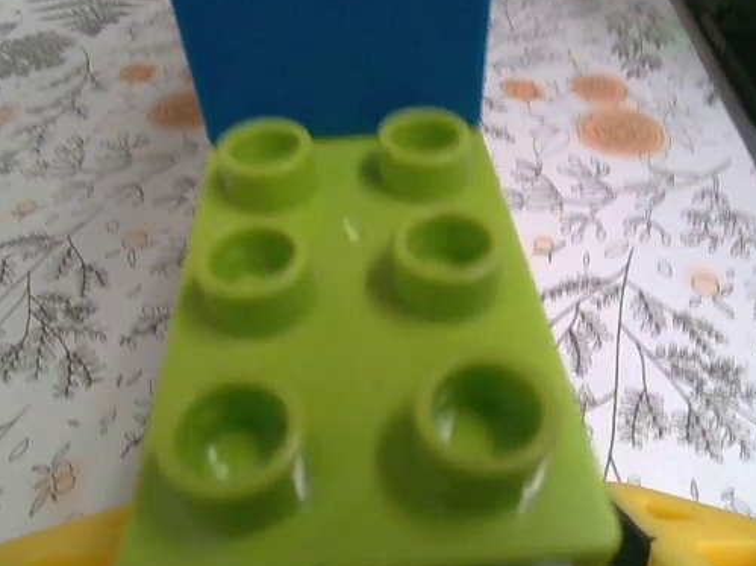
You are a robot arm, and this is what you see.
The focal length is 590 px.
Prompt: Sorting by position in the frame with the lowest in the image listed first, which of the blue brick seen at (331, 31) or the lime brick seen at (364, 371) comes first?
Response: the lime brick

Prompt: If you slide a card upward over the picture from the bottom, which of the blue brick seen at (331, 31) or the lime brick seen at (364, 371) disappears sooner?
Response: the lime brick

